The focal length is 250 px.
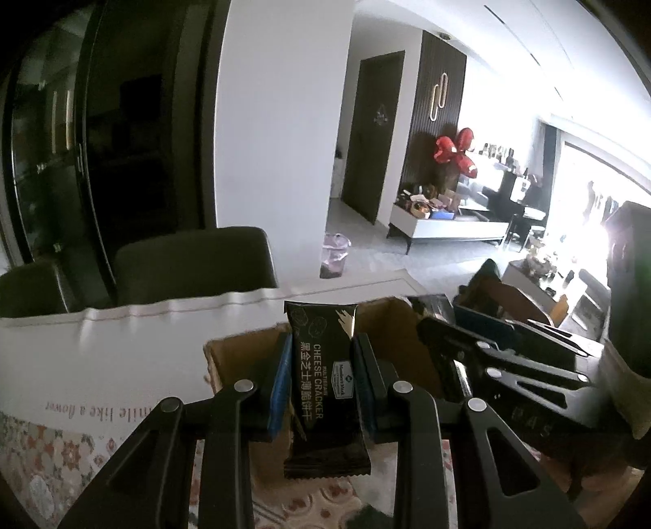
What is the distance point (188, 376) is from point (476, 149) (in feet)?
10.747

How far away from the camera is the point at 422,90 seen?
175.5cm

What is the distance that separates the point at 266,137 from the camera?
100.2 centimetres

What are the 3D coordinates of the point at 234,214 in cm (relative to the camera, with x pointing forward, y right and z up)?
(115.9, -43.6, 30.9)

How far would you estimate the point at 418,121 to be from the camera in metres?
1.955

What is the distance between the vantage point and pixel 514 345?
12.2 cm

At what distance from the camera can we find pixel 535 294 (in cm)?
139.8

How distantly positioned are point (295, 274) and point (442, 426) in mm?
1490

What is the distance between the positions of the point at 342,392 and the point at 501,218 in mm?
3873

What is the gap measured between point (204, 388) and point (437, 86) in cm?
273.7

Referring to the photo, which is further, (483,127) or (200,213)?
(483,127)

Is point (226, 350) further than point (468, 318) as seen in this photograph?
Yes

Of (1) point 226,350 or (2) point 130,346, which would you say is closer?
(1) point 226,350

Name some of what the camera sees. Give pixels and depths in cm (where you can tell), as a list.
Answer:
- black cheese cracker packet (322,383): 10.8 cm
- cloth (73,440)

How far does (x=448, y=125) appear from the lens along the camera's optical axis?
2056 millimetres

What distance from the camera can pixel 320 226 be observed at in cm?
140.6

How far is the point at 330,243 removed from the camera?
5.904 ft

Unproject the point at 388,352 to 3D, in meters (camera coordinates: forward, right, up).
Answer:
(0.336, 0.094, -0.108)
